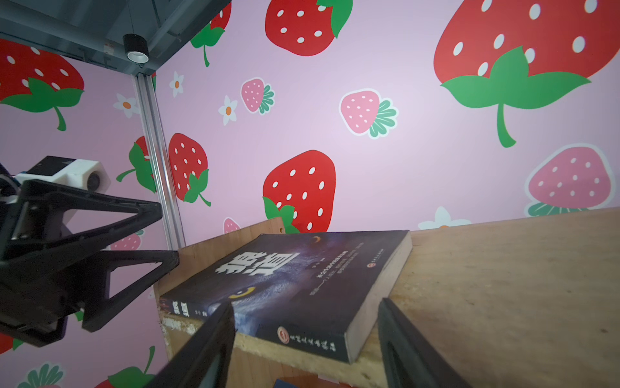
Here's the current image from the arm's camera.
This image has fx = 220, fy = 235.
What's the spacing between the jaw tips and the black-spined book? Roughly is fine. Answer: approx 0.05 metres
